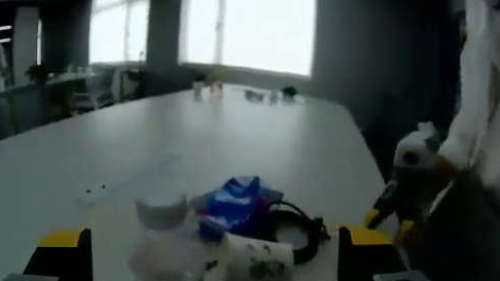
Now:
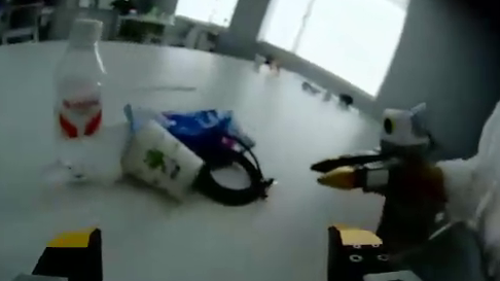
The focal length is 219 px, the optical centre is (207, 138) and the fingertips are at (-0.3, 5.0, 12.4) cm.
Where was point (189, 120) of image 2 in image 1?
[233, 206]
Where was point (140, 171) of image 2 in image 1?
out of view
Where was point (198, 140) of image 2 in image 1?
[250, 221]
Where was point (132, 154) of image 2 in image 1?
[234, 279]
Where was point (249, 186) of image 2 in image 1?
[308, 235]
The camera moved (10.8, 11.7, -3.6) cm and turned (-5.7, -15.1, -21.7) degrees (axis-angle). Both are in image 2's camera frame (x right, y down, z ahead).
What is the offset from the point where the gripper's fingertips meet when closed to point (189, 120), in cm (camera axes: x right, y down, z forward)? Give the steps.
Same point in image 1: (233, 206)
Lens distortion: small
With the camera's turn undone = (233, 206) rotated by (5.7, 15.1, 21.7) degrees = (267, 202)
Parallax in y = 202 − 120 = 82 px
Pixels from centre = 202 − 138 = 64 px
Depth = (focal length × move down − pixels from centre × move ahead) / parallax = (219 × 11.7 − 64 × (-3.6)) / 82 = (2562.3 − (-230.4)) / 82 = 2792.7 / 82 = 34.1 cm
Right of the camera = (x − centre x) × depth / focal length = (189 − 207) × 34.1 / 219 = -2.8 cm
Down from the camera = (y − centre y) × depth / focal length = (120 − 138) × 34.1 / 219 = -2.8 cm
From the fingertips = (right, down, depth) − fingertips = (-2.8, -2.8, 34.1) − (-0.3, 5.0, 12.4) = (-2.5, -7.8, 21.7) cm
Would the fingertips close on that exact spot? no
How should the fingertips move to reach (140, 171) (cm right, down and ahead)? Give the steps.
Same point in image 1: out of view, so can't triangulate
Estimated depth ≈ 23.4 cm
Right of the camera ≈ -7.5 cm
Down from the camera ≈ 3.7 cm
From the fingertips = (right, down, depth) − fingertips = (-7.5, 3.7, 23.4) − (-0.3, 5.0, 12.4) = (-7.2, -1.3, 11.0) cm
Would the fingertips close on that exact spot? no
